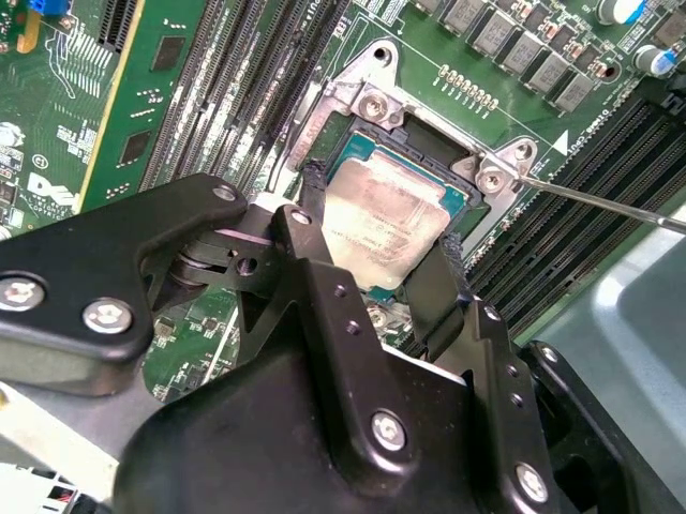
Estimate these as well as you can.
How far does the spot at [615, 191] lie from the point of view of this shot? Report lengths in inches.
Roughly 5.7 in
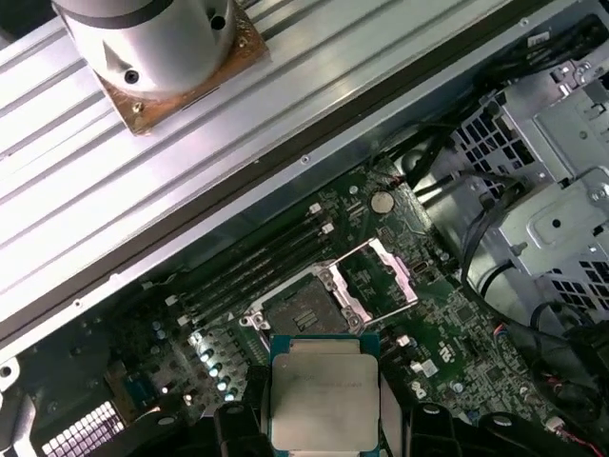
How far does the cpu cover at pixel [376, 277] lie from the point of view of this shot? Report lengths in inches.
Roughly 13.3 in
